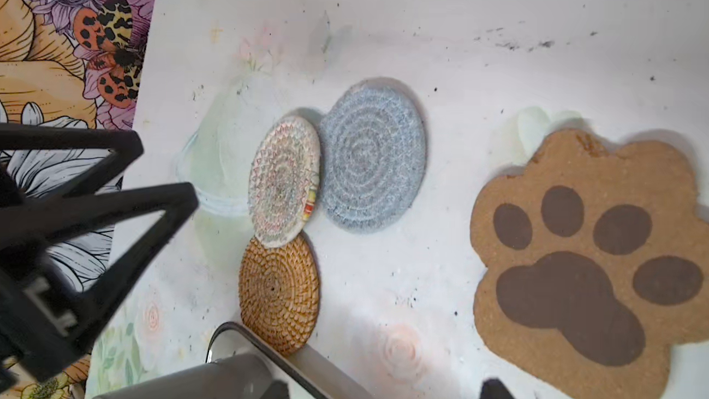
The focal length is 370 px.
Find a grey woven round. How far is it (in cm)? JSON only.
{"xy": [374, 140], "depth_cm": 26.6}
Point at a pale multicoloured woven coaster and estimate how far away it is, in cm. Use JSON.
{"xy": [282, 177], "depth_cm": 31.9}
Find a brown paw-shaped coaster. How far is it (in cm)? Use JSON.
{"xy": [614, 279], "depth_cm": 17.2}
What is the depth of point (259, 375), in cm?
31.4
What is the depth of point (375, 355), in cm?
25.7
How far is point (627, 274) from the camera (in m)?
0.169
